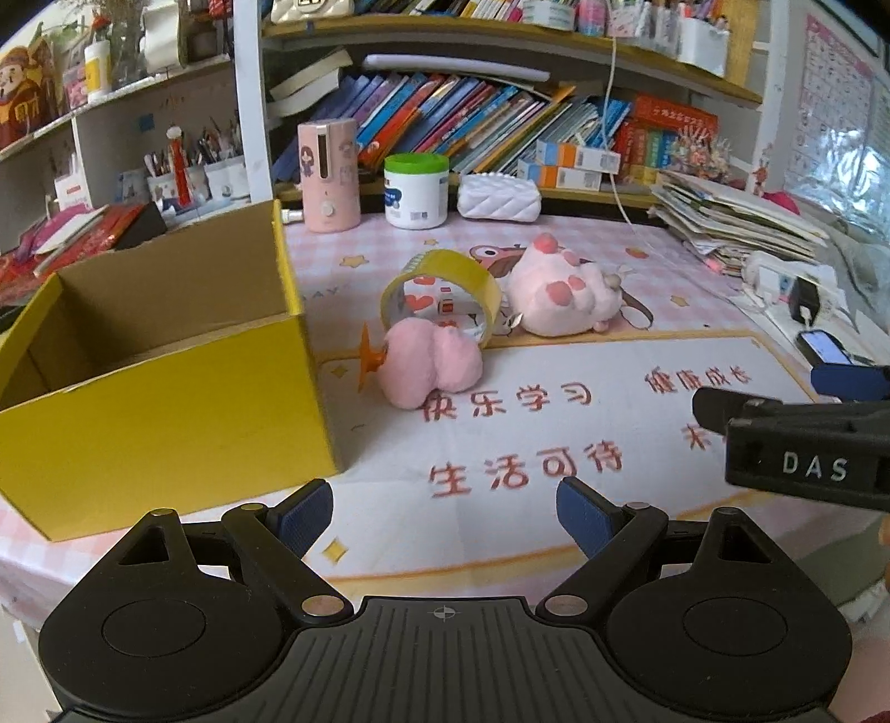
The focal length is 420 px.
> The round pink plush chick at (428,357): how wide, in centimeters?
7.1 cm.
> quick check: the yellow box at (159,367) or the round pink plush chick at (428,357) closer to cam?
The yellow box.
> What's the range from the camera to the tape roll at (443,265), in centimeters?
29.6 cm.
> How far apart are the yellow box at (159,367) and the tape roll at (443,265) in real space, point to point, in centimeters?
20.7 cm.
